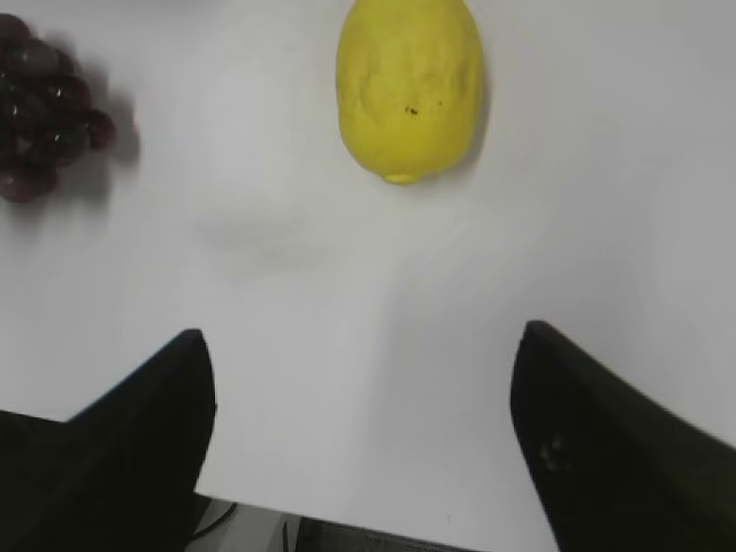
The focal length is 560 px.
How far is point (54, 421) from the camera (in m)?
0.324
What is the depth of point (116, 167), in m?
0.305
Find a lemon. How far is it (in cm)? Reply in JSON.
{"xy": [409, 83], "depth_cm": 22.3}
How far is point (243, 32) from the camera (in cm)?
29.0
